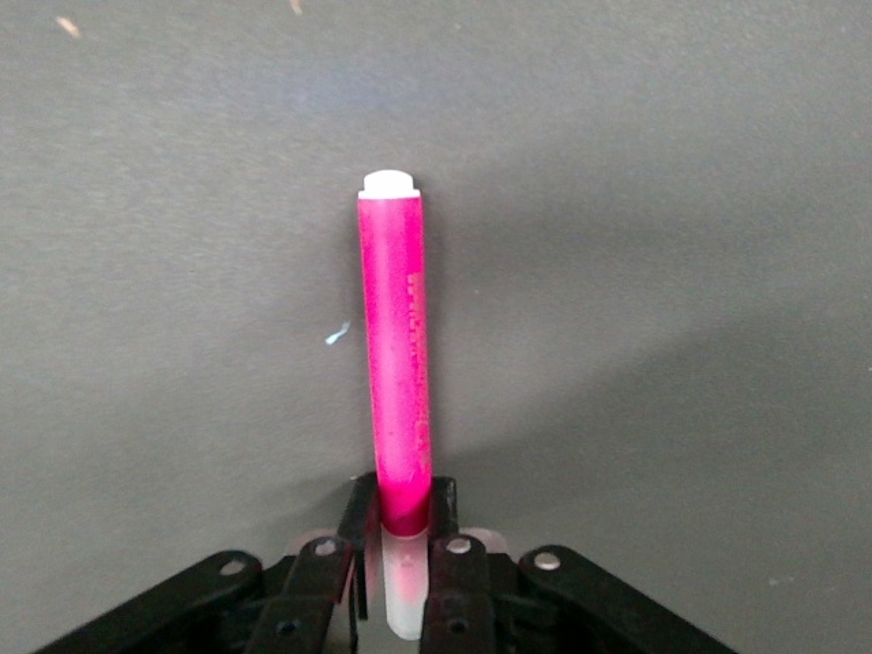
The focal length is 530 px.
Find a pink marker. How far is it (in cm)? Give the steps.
Location: (391, 395)
Opposite edges: (372, 406), (426, 402)
Apparent size = sqrt((426 - 372)^2 + (406 - 402)^2) = 54 px
Physical size ≈ 1.5 cm
Depth = focal length * physical size / apparent size = 530 * 1.5 / 54 = 14.7 cm
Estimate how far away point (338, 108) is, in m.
0.137
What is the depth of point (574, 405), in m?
0.160
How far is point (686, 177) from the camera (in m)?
0.145
